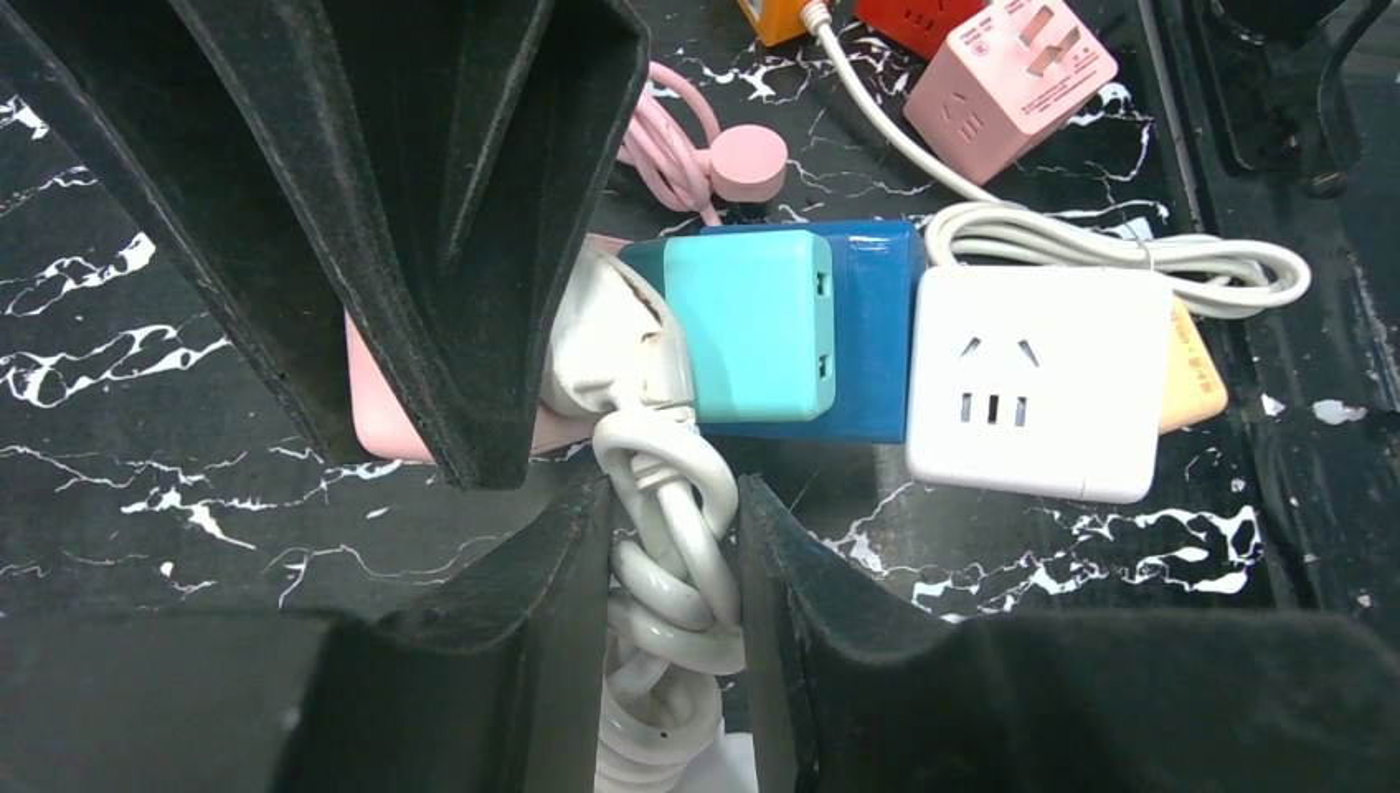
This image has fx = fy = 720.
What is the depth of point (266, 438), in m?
0.331
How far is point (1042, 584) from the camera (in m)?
0.328
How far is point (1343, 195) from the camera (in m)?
0.374
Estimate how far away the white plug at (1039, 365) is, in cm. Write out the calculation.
Real span ≈ 5.5 cm
Endpoints: (1029, 492), (1047, 268)
Span in the image = √((1047 − 1029)² + (492 − 268)²) = 225 px
Distance = focal length × real span ÷ span in the image = 720 × 5.5 ÷ 225 = 17.6 cm
